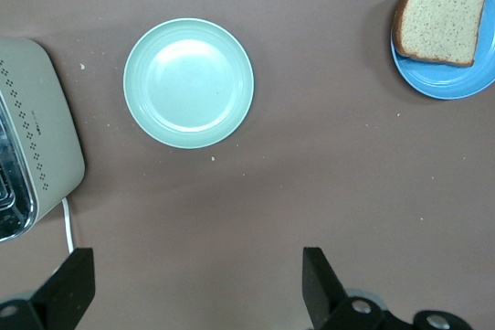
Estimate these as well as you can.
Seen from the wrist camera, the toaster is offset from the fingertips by 9in left.
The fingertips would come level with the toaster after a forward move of 9in.
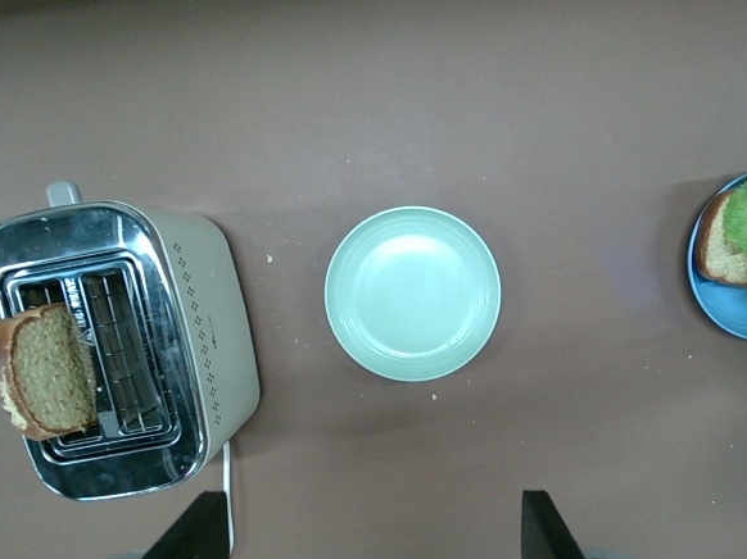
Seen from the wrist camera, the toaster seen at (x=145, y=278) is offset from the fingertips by 8in left.
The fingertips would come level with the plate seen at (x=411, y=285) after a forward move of 17in.
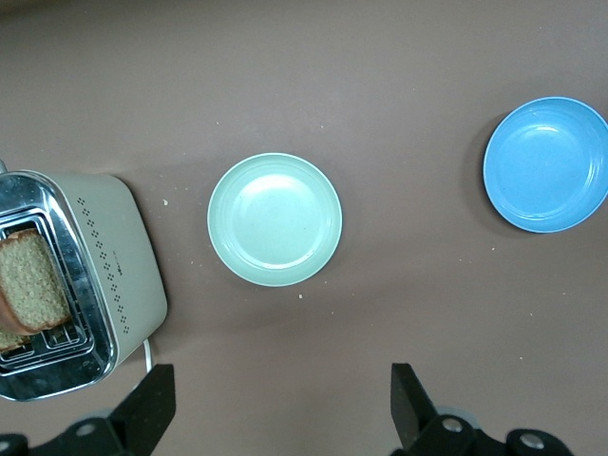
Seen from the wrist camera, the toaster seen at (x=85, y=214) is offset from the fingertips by 10in left.
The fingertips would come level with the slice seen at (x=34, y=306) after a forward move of 8in.
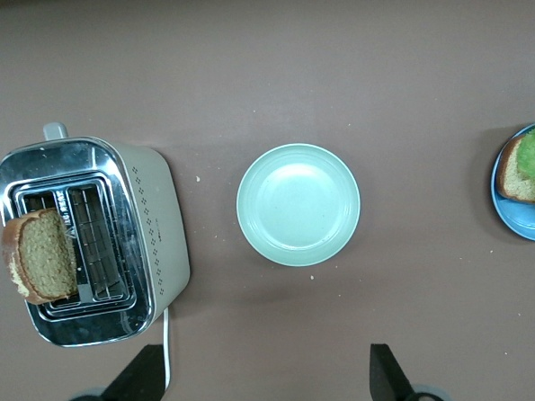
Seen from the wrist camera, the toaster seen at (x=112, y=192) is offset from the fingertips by 8in left.
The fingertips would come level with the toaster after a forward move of 10in.
